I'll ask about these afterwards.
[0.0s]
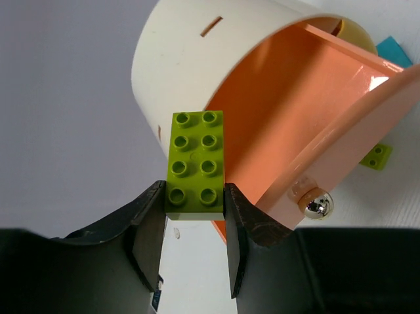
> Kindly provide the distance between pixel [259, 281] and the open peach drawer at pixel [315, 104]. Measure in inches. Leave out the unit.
7.2
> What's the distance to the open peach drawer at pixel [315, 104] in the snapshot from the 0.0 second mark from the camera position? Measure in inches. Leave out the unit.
8.2
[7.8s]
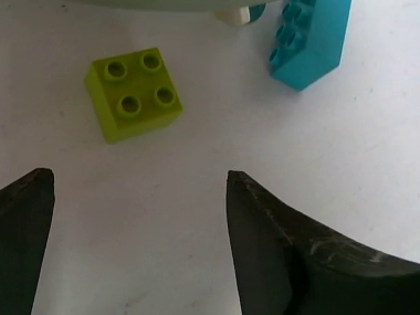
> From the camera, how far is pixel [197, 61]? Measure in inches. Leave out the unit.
8.5
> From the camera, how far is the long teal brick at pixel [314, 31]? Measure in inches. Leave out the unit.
8.3
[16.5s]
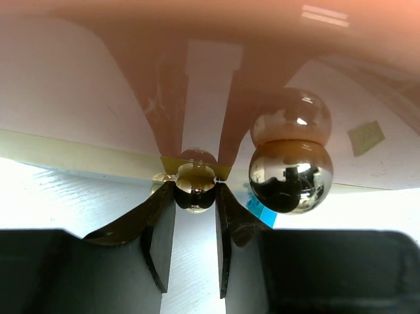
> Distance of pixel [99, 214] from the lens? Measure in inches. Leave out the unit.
9.6
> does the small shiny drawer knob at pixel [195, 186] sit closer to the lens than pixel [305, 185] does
No
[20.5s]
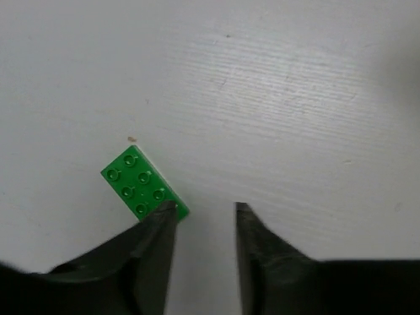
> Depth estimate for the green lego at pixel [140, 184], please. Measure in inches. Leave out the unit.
9.4
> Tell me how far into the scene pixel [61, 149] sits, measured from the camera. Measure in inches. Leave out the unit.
9.8
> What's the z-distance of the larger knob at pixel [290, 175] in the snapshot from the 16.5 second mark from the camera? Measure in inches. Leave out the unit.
3.1
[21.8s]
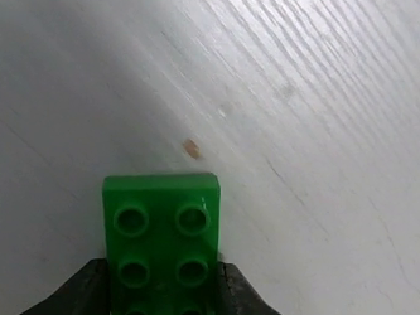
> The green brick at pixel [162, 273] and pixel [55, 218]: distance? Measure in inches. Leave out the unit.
1.4
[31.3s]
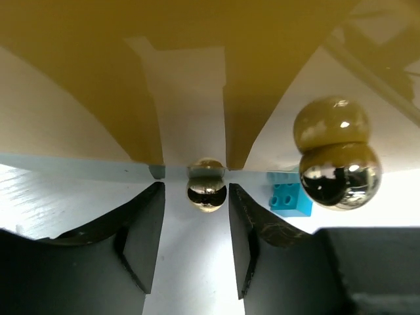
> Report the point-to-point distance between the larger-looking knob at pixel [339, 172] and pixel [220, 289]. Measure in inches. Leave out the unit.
6.4
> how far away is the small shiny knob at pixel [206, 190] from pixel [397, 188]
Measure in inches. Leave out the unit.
14.2
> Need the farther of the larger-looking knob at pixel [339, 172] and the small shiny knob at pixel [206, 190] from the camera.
small shiny knob
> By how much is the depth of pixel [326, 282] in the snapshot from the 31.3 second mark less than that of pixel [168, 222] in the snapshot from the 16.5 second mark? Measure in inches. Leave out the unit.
3.0
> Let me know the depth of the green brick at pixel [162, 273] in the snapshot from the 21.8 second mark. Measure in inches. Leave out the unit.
5.4
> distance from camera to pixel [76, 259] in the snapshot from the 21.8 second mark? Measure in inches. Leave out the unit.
5.7
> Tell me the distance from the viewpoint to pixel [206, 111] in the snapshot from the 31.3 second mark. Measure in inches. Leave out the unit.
3.1
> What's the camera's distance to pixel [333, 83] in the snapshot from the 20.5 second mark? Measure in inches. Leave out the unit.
9.2
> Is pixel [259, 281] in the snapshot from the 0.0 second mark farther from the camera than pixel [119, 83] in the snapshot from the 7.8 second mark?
No
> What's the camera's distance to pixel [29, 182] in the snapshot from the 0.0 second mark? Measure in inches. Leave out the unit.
18.3
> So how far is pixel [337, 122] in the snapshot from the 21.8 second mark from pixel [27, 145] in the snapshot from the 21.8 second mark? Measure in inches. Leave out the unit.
3.4
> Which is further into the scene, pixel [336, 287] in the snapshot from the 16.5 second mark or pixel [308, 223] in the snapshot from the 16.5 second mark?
pixel [308, 223] in the snapshot from the 16.5 second mark
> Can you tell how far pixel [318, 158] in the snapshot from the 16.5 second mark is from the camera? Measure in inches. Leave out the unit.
3.2
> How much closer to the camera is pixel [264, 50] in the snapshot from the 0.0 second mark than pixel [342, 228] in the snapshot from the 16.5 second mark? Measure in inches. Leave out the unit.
4.6
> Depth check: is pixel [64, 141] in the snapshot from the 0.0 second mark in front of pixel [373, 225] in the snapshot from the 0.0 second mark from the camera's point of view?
No
